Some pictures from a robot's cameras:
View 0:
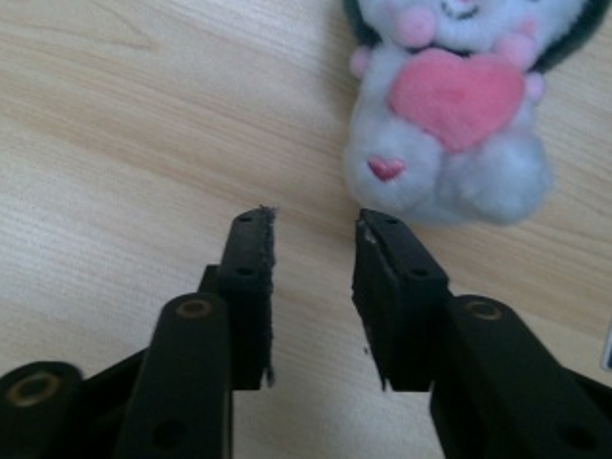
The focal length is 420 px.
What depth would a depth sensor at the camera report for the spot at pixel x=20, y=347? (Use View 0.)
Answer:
about 14.3 centimeters
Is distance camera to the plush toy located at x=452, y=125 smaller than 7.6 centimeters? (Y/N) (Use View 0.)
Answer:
N
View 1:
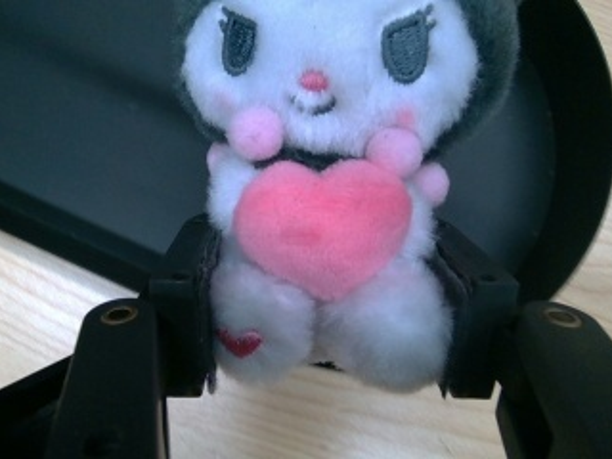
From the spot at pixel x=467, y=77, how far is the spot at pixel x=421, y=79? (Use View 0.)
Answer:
about 1.0 centimeters
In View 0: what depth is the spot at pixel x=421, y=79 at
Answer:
about 10.1 centimeters
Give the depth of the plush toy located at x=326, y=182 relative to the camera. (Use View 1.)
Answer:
about 6.4 centimeters
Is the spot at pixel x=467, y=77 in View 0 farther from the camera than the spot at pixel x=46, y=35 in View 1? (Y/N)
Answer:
N
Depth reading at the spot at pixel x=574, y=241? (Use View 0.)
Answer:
about 15.8 centimeters
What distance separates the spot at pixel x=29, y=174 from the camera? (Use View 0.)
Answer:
about 14.1 centimeters
